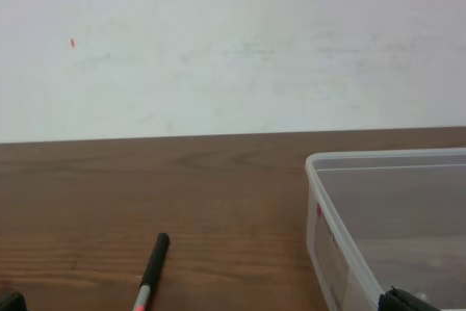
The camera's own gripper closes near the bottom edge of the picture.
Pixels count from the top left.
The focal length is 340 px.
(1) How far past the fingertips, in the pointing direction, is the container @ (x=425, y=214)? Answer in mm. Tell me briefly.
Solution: 235 mm from the fingertips.
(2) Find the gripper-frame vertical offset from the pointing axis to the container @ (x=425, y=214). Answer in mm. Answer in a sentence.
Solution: The gripper should go 108 mm down.
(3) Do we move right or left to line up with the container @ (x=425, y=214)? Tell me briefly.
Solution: Easy: right.
